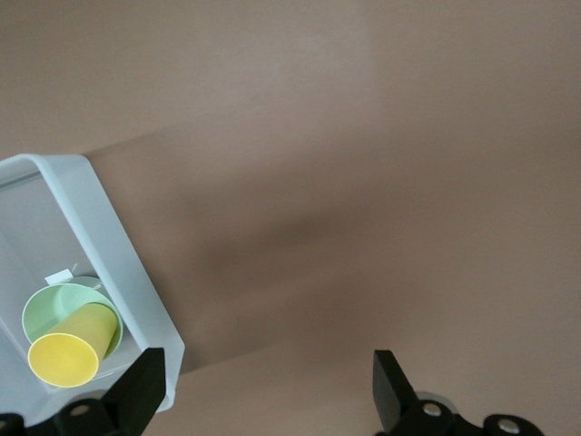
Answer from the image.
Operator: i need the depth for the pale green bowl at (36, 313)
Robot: 44.4 cm
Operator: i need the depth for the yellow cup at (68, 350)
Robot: 37.3 cm
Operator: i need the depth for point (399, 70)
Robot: 41.6 cm
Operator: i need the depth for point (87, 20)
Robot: 38.3 cm
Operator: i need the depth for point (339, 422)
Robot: 57.6 cm
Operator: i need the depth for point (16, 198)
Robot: 44.2 cm
